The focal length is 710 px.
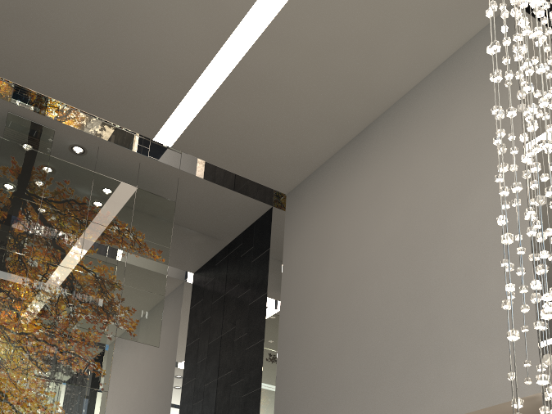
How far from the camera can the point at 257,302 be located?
7982 mm

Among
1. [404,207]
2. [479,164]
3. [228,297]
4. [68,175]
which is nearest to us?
[479,164]

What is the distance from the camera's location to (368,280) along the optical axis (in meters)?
6.23

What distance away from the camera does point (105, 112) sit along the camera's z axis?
725 cm

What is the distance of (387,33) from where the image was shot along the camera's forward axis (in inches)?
245

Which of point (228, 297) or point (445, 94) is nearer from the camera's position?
point (445, 94)

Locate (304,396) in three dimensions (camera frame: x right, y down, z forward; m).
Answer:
(0.27, 1.76, 6.47)

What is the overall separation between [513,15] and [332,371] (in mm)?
3583

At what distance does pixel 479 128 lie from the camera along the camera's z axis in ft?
18.6

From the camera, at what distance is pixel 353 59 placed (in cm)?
647

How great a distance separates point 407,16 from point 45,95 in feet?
11.1

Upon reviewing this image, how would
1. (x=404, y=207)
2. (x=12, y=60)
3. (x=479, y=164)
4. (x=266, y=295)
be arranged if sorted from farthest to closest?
(x=266, y=295) → (x=12, y=60) → (x=404, y=207) → (x=479, y=164)

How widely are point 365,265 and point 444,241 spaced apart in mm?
995

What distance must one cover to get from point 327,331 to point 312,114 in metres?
2.08

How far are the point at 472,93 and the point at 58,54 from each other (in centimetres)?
354

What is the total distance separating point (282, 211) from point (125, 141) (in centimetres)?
185

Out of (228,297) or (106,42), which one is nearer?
(106,42)

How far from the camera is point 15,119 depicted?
732 cm

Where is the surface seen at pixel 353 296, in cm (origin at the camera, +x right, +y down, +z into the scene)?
(70, 80, 635)

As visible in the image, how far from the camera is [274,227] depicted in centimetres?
822

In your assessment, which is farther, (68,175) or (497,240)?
(68,175)

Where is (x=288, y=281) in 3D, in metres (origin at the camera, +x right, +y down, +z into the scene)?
(0.13, 0.78, 7.51)

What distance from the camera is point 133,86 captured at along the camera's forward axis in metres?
6.92
